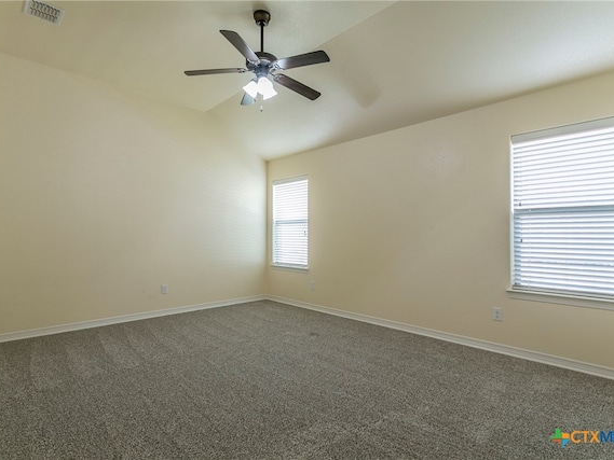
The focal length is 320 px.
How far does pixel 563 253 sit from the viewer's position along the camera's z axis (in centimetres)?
291

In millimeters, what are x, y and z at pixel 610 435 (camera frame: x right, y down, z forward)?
(1746, 1189, 1907)

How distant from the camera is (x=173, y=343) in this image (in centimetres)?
335

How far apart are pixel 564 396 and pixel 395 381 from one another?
45.4 inches

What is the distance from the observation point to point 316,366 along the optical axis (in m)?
2.80

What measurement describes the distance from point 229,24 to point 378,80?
1.54m

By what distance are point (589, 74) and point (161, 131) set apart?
15.5 feet

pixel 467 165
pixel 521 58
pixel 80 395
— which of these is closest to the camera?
pixel 80 395

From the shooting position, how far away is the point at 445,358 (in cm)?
303

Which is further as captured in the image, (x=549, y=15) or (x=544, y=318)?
(x=544, y=318)

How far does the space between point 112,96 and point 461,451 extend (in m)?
4.94

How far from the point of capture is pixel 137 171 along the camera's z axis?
4.27 metres

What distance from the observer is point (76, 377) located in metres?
2.51

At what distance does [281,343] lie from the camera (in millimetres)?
3397

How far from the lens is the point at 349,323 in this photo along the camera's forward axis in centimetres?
418

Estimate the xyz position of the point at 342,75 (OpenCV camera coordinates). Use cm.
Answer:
(37, -163, 341)

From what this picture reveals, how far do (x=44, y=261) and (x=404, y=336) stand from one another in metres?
4.16

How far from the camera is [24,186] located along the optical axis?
3.44 m

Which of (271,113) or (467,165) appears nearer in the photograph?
(467,165)

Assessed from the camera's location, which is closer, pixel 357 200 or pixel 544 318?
pixel 544 318

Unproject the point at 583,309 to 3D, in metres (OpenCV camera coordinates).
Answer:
(2.32, 0.67, 2.77)

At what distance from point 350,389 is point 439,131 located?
2.83m

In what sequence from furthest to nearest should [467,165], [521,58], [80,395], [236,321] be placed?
[236,321], [467,165], [521,58], [80,395]
